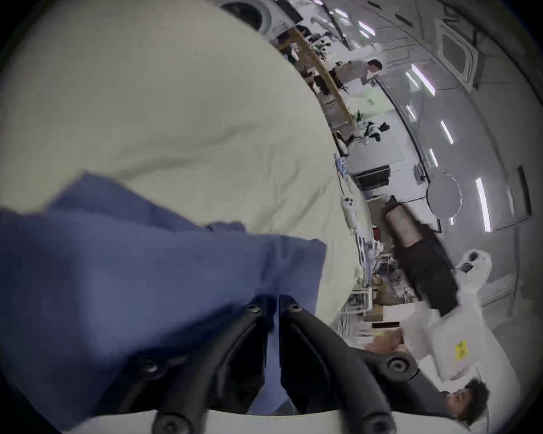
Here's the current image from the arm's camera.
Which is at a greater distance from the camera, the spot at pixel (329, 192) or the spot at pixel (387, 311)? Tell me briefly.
That would be the spot at pixel (387, 311).
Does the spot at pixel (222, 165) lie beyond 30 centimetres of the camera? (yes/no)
no
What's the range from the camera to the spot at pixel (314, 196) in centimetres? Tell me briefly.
That's 36.2 centimetres.
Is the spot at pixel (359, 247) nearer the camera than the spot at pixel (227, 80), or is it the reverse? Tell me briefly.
The spot at pixel (227, 80) is closer.
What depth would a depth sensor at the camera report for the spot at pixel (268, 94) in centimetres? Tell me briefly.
The depth is 31.8 centimetres.
